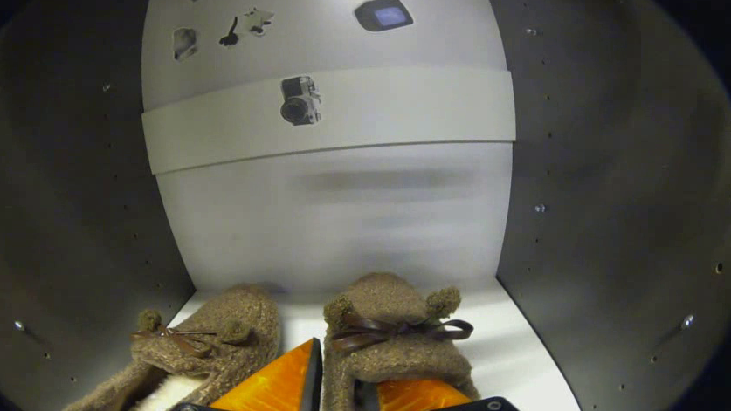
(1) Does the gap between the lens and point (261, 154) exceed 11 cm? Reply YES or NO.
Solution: YES.
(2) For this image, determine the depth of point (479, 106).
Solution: 21.6 cm.
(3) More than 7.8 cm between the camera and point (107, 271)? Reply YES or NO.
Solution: YES.
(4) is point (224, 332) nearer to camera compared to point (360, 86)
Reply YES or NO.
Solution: YES.
